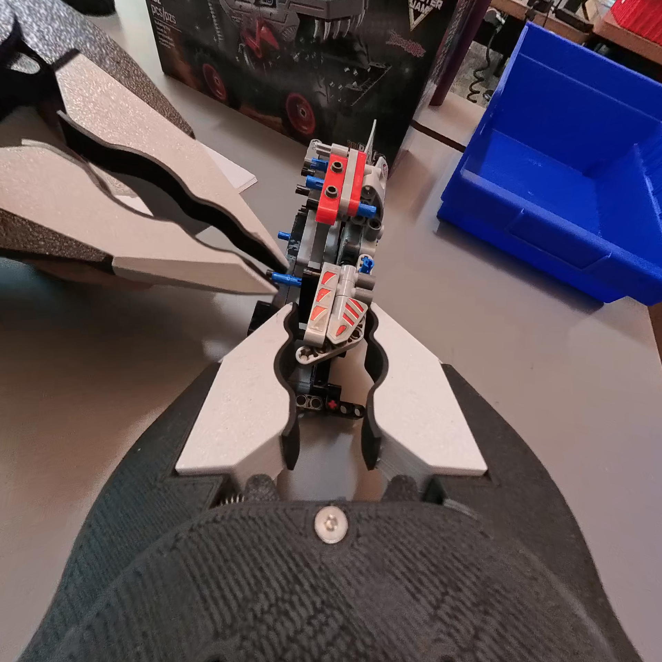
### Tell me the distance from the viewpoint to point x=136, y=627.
1.5 inches

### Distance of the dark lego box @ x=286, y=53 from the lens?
9.2 inches

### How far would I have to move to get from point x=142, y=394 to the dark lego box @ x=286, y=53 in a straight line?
11.3 inches

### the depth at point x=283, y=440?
2.8 inches

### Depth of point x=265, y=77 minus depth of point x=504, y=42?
-37.4 inches

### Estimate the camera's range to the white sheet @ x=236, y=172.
9.7 inches

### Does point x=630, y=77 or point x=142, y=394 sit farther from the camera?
point x=630, y=77

